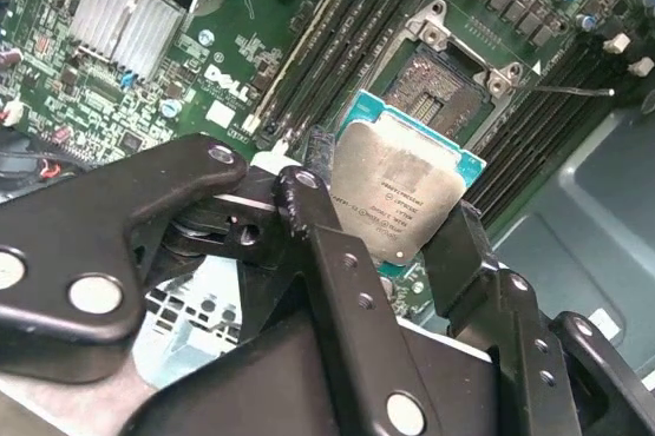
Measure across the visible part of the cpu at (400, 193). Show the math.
True span ~ 4.1 cm
Opposite edges: (334, 153), (444, 220)
Apparent span = sqrt((444 - 334)**2 + (220 - 153)**2) = 129 px
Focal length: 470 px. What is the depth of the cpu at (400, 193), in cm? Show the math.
Depth = focal length * true span / apparent span = 470 * 4.1 / 129 = 14.9 cm
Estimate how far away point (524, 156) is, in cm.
28.3
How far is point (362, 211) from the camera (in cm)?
15.3
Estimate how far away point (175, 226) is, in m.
0.098
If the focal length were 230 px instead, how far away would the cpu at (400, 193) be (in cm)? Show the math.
Depth = focal length * true span / apparent span = 230 * 4.1 / 129 = 7.3 cm
